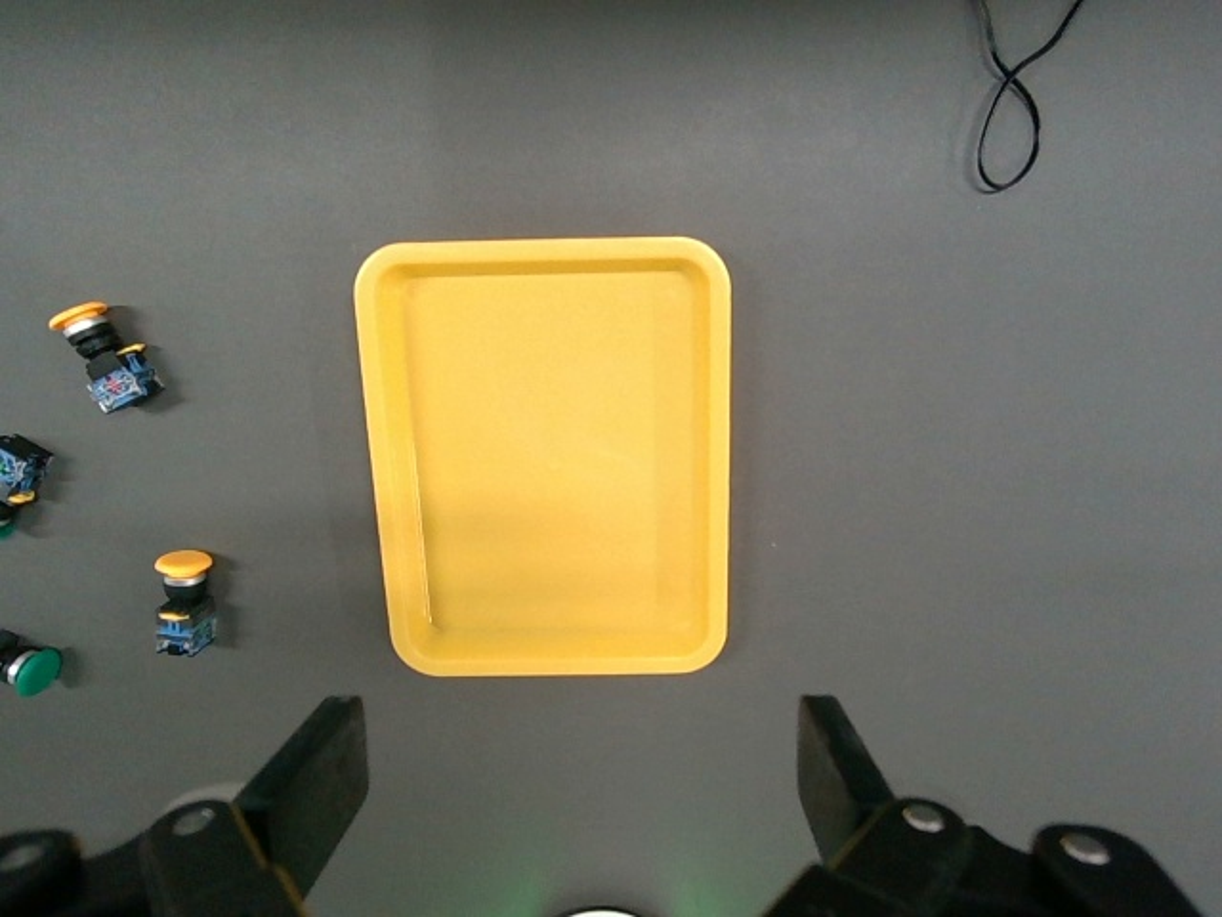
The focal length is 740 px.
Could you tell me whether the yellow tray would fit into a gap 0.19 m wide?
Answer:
No.
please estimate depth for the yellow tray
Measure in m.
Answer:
0.558 m.
